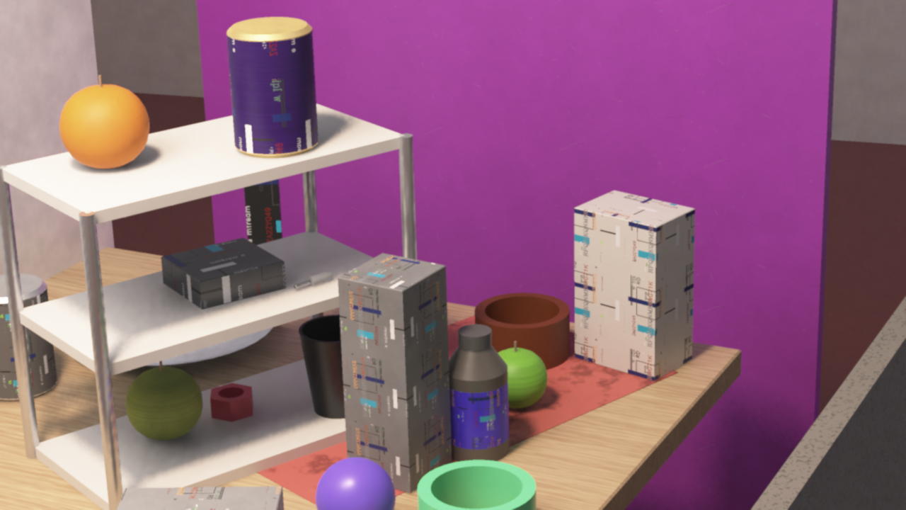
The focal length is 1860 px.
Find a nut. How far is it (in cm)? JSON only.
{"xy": [231, 402], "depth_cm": 173.9}
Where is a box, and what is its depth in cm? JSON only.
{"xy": [223, 273], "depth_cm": 166.1}
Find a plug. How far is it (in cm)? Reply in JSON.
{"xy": [316, 280], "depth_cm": 169.6}
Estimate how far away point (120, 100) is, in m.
1.577
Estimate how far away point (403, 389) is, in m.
1.591
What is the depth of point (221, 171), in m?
1.590
